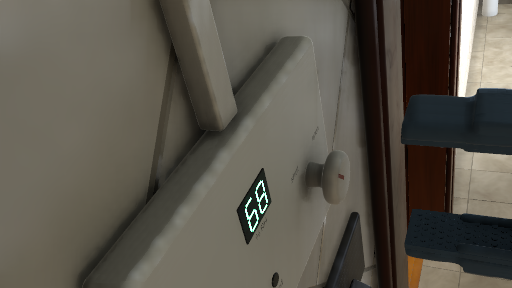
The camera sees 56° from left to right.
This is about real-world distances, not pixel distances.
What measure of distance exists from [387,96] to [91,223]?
0.366 m

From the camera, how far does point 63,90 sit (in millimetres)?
137

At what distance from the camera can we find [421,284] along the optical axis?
170.2 centimetres

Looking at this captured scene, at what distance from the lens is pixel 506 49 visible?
292.8cm

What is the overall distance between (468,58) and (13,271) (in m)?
2.856

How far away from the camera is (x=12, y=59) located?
122 millimetres

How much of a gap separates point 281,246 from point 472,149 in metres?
0.101

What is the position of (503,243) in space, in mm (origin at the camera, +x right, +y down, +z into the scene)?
(124, 50, 241)

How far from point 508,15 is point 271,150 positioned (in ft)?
11.929

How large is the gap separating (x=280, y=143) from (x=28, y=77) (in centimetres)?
12.9

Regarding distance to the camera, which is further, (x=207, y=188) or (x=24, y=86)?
(x=207, y=188)

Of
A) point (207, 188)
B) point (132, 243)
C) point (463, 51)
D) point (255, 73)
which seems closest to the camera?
point (132, 243)

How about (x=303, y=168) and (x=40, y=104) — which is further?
(x=303, y=168)

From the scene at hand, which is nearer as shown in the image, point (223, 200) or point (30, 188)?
point (30, 188)

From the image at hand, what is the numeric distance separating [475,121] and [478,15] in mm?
3634

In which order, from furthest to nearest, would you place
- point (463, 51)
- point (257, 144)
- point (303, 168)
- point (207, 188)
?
point (463, 51) → point (303, 168) → point (257, 144) → point (207, 188)

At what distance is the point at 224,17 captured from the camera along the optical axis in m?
0.216

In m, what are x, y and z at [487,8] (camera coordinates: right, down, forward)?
(1.597, -0.935, 3.318)

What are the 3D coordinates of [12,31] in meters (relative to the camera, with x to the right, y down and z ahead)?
(-0.061, -0.028, 0.121)

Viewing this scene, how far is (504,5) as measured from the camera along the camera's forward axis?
3442 millimetres

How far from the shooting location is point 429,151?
160.2cm

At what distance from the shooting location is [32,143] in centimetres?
12.9

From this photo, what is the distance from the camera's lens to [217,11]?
210mm
